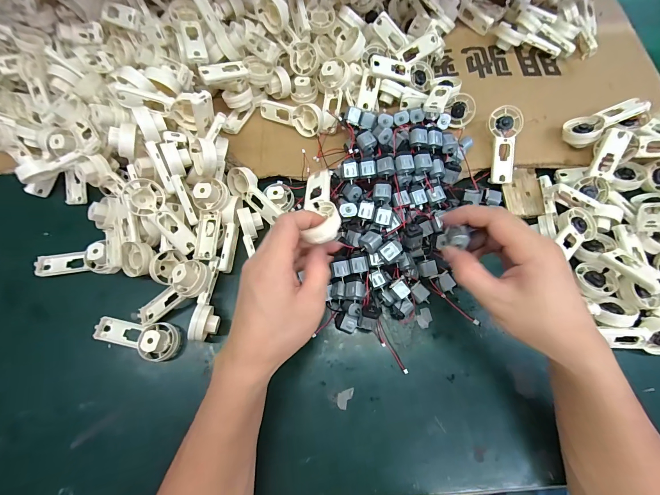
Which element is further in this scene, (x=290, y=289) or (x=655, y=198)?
(x=655, y=198)

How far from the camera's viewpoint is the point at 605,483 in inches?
9.48

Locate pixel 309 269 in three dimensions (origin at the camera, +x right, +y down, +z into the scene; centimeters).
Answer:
(-1.7, 1.9, 25.7)

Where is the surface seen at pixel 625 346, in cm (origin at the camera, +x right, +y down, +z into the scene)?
(31.2, 10.4, 32.4)

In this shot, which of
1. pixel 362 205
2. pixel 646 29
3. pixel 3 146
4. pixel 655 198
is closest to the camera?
pixel 362 205

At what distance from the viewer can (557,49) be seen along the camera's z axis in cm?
43.1

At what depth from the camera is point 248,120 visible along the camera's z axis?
0.429m

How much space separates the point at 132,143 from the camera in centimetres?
33.5

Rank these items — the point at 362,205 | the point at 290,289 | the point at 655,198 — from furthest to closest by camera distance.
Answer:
the point at 655,198
the point at 362,205
the point at 290,289

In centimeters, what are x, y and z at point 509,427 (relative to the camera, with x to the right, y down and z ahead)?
(18.4, 18.5, 31.4)

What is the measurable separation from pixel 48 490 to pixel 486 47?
0.772 meters

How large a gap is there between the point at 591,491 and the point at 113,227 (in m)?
0.535

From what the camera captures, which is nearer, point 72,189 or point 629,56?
point 72,189

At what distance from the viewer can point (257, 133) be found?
0.427 meters

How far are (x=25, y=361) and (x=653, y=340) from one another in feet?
2.226

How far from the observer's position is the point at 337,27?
0.419 metres

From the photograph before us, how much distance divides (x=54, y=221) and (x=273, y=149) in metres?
0.307

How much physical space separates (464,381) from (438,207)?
191mm

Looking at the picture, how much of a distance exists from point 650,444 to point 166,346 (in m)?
0.435

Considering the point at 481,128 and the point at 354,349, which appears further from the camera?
the point at 481,128

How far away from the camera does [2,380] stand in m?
0.338

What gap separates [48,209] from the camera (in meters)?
0.409

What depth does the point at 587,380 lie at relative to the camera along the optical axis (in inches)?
8.81
